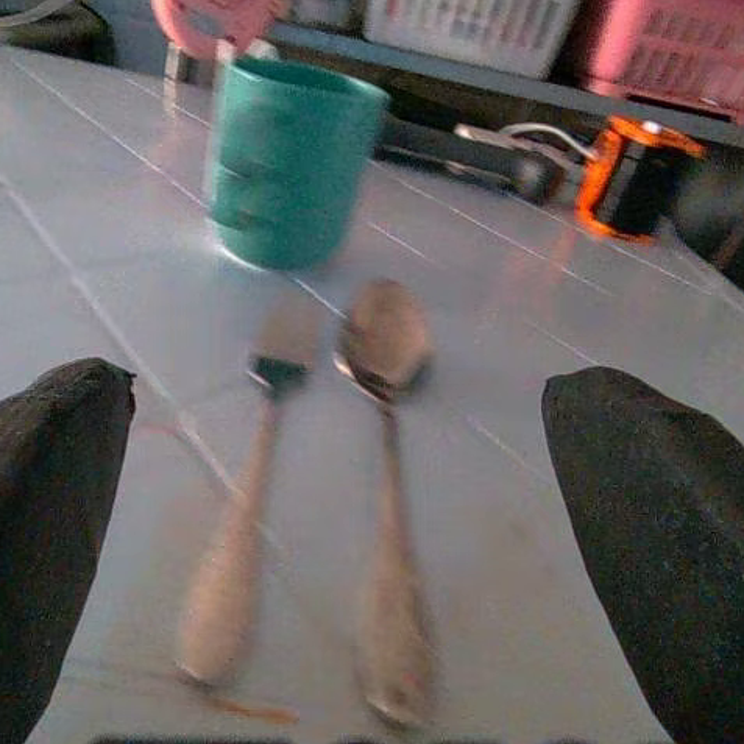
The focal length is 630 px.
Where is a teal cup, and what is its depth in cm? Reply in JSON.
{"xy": [297, 125], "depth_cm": 27.7}
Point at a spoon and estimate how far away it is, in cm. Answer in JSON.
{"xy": [384, 347], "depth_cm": 26.9}
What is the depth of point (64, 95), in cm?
57.2
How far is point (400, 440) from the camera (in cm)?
23.1
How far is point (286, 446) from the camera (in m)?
0.214
